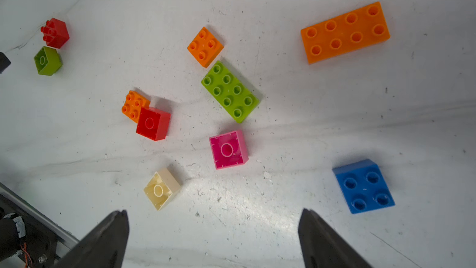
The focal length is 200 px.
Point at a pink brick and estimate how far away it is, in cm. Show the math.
Pixel: (228, 145)
Edge pixels: (212, 153), (246, 146)
Size in the image = √((246 - 212)² + (153 - 146)²) = 35 px
Real size ≈ 3.5 cm
Depth = focal length · real size / size in the image = 200 · 3.5 / 35 = 20.0 cm
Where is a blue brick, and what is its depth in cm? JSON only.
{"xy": [360, 178], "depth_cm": 16.7}
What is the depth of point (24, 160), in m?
0.381
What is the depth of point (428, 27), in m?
0.168
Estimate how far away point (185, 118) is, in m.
0.252
